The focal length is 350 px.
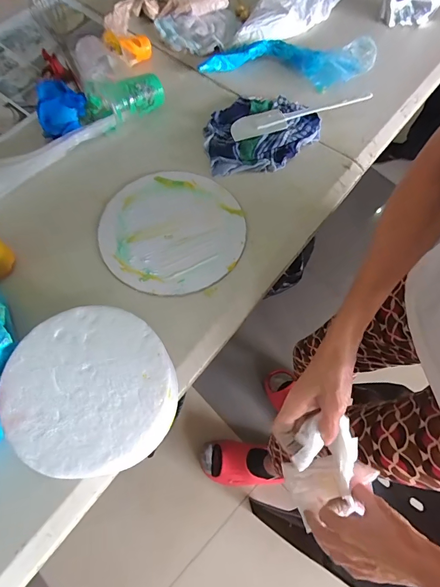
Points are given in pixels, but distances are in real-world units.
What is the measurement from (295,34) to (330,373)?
644mm

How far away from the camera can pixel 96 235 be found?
18.09 inches

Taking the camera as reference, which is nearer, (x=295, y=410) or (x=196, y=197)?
(x=295, y=410)

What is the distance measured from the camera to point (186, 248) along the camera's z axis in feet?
1.486

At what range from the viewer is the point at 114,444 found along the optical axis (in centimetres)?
29.1

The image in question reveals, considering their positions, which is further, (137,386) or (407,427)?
(407,427)

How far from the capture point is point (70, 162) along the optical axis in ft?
1.638

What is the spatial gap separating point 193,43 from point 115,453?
2.104 ft

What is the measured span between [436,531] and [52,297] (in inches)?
31.49

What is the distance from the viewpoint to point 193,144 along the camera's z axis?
1.747 ft

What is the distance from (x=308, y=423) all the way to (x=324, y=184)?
329mm

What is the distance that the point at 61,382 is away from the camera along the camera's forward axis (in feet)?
1.018

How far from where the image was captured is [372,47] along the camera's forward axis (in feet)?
1.824

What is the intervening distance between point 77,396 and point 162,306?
0.480 feet

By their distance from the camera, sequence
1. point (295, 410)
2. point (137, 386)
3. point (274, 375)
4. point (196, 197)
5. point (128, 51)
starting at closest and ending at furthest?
point (137, 386)
point (295, 410)
point (196, 197)
point (128, 51)
point (274, 375)

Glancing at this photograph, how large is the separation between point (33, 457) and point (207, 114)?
20.23 inches

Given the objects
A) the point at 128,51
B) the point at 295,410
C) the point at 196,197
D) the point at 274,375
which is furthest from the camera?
the point at 274,375

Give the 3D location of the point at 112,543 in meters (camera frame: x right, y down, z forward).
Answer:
(-0.279, 0.651, 0.909)

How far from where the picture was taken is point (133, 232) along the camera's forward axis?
466mm

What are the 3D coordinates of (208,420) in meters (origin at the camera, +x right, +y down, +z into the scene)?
(-0.035, 0.378, 1.040)

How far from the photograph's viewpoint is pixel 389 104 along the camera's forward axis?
1.850ft

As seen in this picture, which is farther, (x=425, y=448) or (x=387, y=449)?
(x=387, y=449)

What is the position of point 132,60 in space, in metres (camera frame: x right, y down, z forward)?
(-0.142, -0.378, 0.566)
